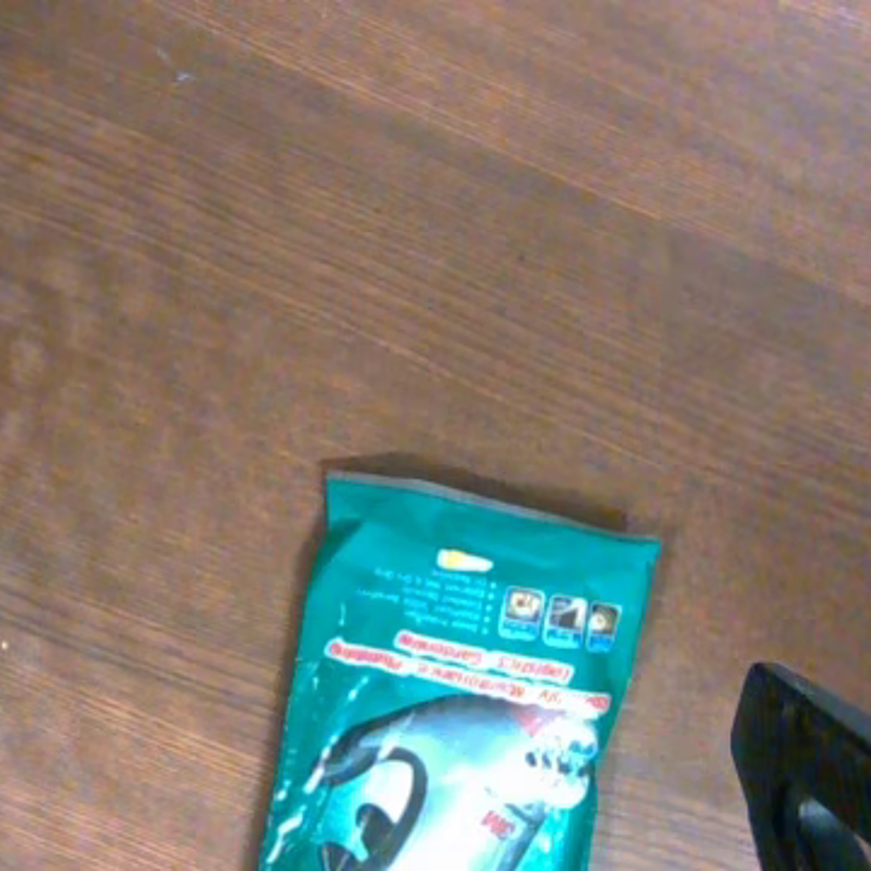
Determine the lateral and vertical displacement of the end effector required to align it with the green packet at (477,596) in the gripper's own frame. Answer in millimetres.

50 mm to the right, then 122 mm down

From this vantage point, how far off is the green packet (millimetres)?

311 mm

